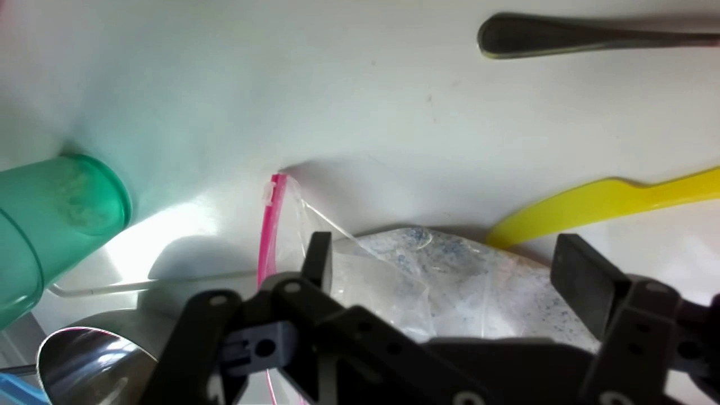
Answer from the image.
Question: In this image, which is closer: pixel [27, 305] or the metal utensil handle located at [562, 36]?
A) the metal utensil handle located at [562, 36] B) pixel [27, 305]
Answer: A) the metal utensil handle located at [562, 36]

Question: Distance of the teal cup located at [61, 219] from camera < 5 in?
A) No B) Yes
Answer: A) No

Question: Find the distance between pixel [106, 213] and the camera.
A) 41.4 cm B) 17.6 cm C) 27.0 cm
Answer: C) 27.0 cm

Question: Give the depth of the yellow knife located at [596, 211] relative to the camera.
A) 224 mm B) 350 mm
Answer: A) 224 mm

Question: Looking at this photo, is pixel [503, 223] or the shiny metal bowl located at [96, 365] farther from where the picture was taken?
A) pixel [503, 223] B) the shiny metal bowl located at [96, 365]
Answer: B) the shiny metal bowl located at [96, 365]

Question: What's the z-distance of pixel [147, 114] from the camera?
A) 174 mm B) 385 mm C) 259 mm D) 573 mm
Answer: C) 259 mm

